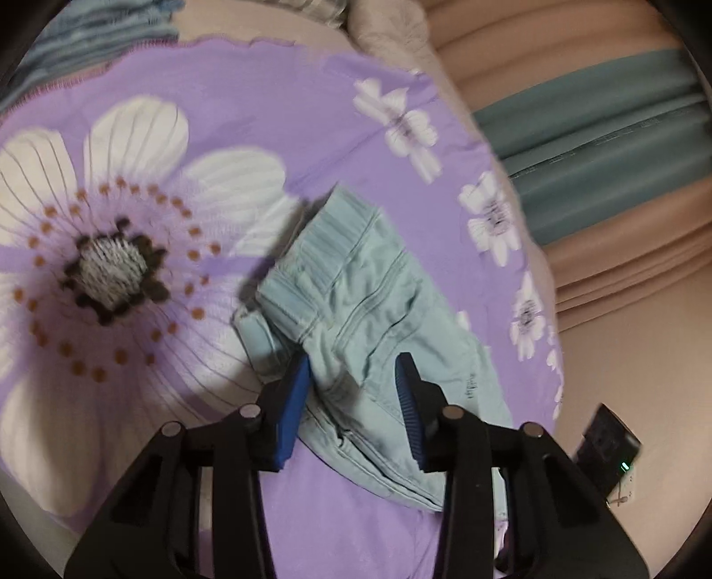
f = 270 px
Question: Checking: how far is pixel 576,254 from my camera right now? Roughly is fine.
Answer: About 123 centimetres.

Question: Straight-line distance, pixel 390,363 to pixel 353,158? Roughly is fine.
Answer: About 21 centimetres.

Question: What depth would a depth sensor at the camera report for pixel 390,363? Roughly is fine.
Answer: About 16 centimetres.

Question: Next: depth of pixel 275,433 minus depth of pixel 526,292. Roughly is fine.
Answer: About -58 centimetres.

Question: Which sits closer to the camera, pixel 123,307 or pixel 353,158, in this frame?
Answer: Pixel 123,307.

